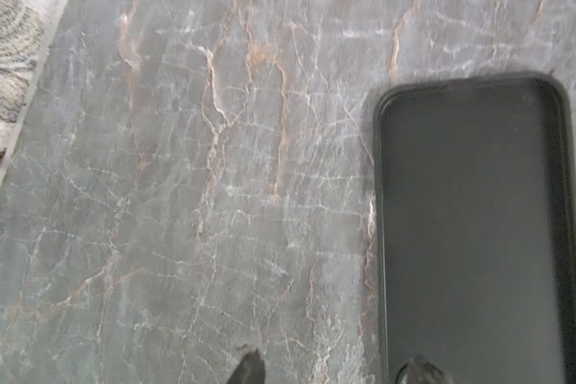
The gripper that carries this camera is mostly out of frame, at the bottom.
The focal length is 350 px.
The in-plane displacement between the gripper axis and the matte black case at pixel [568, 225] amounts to 9.0 cm to the right and 0.8 cm up.
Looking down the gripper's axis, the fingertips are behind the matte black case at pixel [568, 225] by 4.9 cm.
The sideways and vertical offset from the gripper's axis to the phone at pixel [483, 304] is 6.1 cm to the right and 2.3 cm down.
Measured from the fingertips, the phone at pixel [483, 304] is 7.7 cm away.
